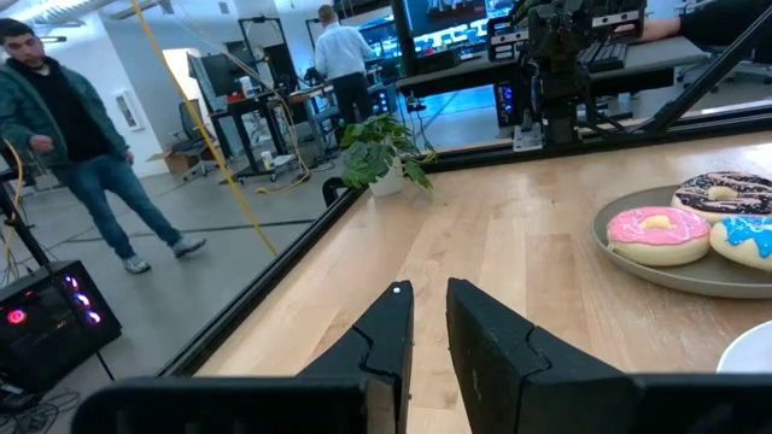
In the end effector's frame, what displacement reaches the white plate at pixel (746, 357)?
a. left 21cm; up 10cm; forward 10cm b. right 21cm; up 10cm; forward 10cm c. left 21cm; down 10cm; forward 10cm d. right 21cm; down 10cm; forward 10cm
d.
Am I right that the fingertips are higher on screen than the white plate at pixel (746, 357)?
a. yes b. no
a.
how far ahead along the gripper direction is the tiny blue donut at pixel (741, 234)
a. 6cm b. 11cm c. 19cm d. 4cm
c.
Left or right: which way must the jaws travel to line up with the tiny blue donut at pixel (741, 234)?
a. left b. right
b.
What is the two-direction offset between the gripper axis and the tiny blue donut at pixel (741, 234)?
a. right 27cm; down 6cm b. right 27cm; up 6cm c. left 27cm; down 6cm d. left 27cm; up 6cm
a.
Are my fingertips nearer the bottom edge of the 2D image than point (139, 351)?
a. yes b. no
b.
